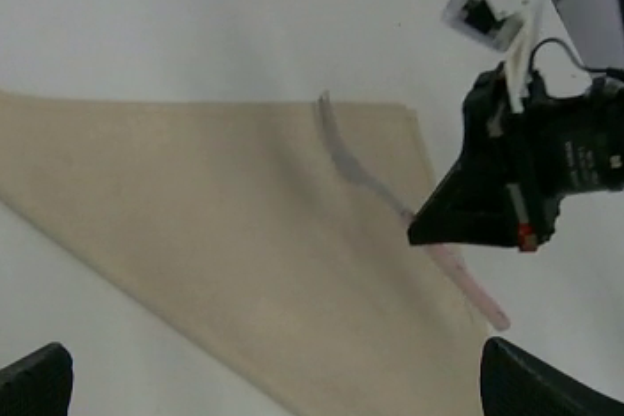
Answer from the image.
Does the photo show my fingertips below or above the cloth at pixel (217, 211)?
below

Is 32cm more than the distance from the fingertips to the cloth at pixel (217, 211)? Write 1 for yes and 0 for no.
0

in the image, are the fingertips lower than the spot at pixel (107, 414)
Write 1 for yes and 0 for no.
0

